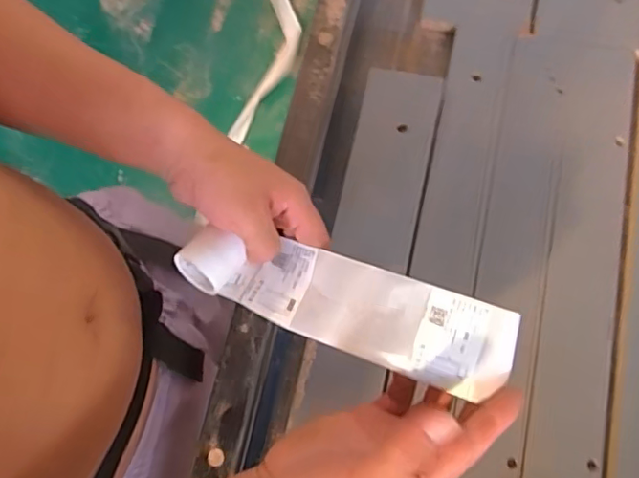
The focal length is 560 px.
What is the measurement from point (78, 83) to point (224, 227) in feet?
0.445

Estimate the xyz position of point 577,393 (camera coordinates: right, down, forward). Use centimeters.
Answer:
(23.7, 14.2, 51.8)

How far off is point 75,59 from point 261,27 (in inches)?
53.79

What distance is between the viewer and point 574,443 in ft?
1.650

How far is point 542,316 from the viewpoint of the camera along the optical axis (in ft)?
1.794

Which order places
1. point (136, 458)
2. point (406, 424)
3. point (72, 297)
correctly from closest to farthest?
point (406, 424) < point (72, 297) < point (136, 458)

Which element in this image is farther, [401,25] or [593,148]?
[401,25]

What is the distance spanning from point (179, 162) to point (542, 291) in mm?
373

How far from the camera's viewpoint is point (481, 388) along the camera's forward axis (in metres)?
0.351

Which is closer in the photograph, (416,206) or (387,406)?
(387,406)

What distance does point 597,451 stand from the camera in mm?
500

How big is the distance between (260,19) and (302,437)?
151.2 centimetres

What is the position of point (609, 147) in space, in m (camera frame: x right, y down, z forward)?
(0.293, -0.092, 0.568)

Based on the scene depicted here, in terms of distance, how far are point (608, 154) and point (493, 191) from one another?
0.118m

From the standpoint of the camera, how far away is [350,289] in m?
0.383

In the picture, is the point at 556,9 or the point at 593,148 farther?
the point at 556,9

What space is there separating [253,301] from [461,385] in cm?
15.2

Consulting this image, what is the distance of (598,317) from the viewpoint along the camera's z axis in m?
0.528

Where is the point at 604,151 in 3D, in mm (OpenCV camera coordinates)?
(287, -88, 566)

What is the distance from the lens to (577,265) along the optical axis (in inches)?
21.37

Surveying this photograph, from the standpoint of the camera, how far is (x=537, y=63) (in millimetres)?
606

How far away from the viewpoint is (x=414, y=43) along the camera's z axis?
65.0cm

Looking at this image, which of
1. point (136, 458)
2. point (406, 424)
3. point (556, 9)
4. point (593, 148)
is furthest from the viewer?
point (556, 9)
